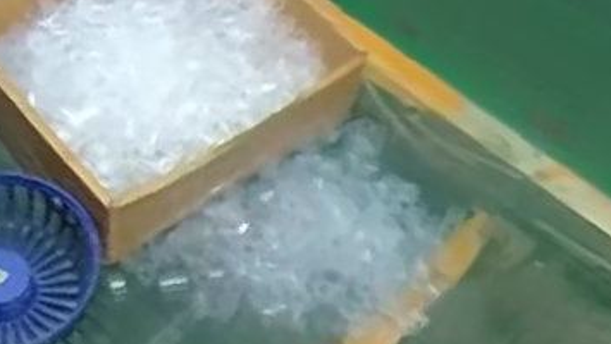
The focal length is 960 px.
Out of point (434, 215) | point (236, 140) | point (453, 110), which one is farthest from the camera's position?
point (453, 110)

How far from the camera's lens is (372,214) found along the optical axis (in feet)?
1.591

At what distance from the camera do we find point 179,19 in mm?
496

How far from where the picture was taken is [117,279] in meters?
0.448

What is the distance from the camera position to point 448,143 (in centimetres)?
52.9

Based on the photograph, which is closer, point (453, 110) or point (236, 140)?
point (236, 140)

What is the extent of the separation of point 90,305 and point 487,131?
242 mm

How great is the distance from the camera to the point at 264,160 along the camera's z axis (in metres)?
0.483

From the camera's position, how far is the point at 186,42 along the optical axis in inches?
19.25

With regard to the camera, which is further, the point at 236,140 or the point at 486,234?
the point at 486,234

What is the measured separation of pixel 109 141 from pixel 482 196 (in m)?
0.199

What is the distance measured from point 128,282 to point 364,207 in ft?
0.403

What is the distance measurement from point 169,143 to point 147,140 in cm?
1.0

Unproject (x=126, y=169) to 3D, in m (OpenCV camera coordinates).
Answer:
(-0.082, -0.001, 0.435)

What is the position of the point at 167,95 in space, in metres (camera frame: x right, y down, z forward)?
(-0.064, -0.036, 0.448)

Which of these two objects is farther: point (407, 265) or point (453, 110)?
point (453, 110)

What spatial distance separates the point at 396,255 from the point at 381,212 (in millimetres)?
24

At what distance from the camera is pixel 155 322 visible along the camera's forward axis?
1.464ft

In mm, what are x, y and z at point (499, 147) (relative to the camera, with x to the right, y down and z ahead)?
(105, -14, 540)

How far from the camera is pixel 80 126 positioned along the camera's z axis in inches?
17.18

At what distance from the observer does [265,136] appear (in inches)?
18.37

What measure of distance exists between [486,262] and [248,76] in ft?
0.490

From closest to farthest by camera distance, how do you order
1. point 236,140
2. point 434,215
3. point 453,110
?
point 236,140, point 434,215, point 453,110
